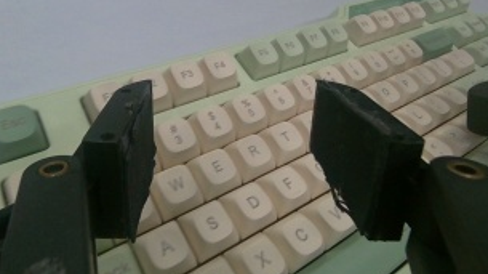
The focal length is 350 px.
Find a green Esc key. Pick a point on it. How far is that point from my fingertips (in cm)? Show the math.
Where the fingertips would meet: at (229, 108), depth ≈ 11.2 cm
Green Esc key: at (18, 138), depth ≈ 12.7 cm
Ahead = object depth - fingertip depth = 12.7 - 11.2 = 1.5 cm
Right of the fingertips ≈ -7.6 cm
Down from the fingertips ≈ 1.1 cm
Straight-line distance = √(ahead² + right² + down²) = √(1.5² + (-7.6)² + 1.1²) = 7.8 cm
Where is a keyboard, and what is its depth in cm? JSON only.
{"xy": [247, 231], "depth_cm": 12.9}
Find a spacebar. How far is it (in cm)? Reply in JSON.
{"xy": [354, 266], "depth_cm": 12.9}
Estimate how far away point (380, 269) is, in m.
0.130
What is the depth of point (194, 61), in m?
0.168
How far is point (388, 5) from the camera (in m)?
0.259
